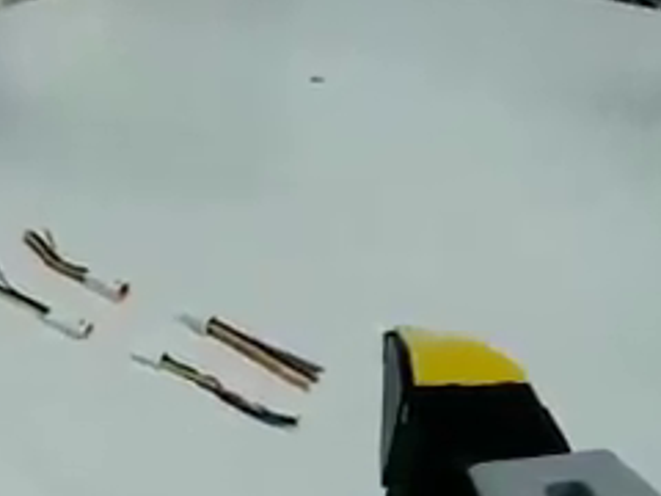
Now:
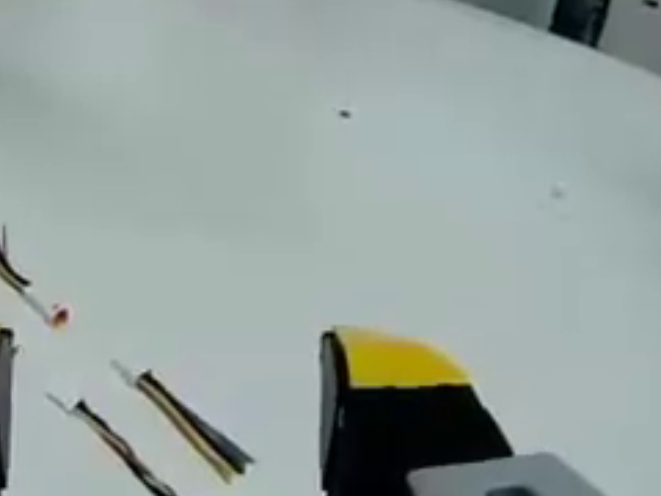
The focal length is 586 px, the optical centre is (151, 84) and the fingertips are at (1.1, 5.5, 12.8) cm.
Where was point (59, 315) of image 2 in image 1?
[122, 290]
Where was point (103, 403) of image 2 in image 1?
[185, 353]
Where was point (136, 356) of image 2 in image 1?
[199, 308]
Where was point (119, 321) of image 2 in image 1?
[177, 281]
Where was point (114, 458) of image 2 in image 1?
[202, 392]
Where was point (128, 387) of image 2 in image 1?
[200, 335]
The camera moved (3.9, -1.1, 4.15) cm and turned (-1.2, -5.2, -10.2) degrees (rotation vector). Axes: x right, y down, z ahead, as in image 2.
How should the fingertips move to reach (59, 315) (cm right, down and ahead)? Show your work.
In image 1: (122, 290)
Lens distortion: significant, but it mostly cancels in the depth
With the camera's turn undone = (122, 290) rotated by (1.2, 5.2, 10.2) degrees = (140, 272)
Parallax in x = 140 - 59 = 81 px
Pixels from centre = 140 - 151 = -11 px
Depth = (focal length * move right - pixels from centre * move ahead) / parallax = (586 * 3.9 - (-11) * 4.15) / 81 = (2285.4 - (-45.65)) / 81 = 2331.05 / 81 = 28.8 cm
Right of the camera: about -4.9 cm
Down from the camera: about 12.2 cm
From the fingertips = (right, down, depth) - fingertips = (-4.9, 12.2, 28.8) - (1.1, 5.5, 12.8) = (-6.0, 6.7, 16.0) cm
Is that point where the fingertips would close? no
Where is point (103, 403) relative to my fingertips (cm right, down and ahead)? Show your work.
In image 1: (185, 353)
Lens distortion: significant, but it mostly cancels in the depth
With the camera's turn undone = (185, 353) rotated by (1.2, 5.2, 10.2) degrees = (191, 346)
Parallax in x = 191 - 103 = 88 px
Pixels from centre = 191 - 151 = 40 px
Depth = (focal length * move right - pixels from centre * move ahead) / parallax = (586 * 3.9 - 40 * 4.15) / 88 = (2285.4 - 166) / 88 = 2119.4 / 88 = 24.1 cm
Right of the camera: about -2.2 cm
Down from the camera: about 14.7 cm
From the fingertips = (right, down, depth) - fingertips = (-2.2, 14.7, 24.1) - (1.1, 5.5, 12.8) = (-3.3, 9.2, 11.3) cm
Is that point where the fingertips would close? no
